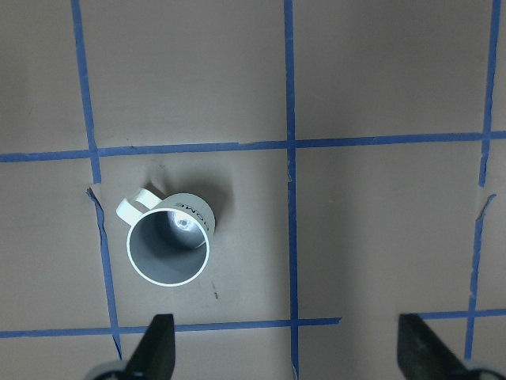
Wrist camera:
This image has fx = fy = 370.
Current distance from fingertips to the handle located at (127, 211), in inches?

Approx. 10.3 in

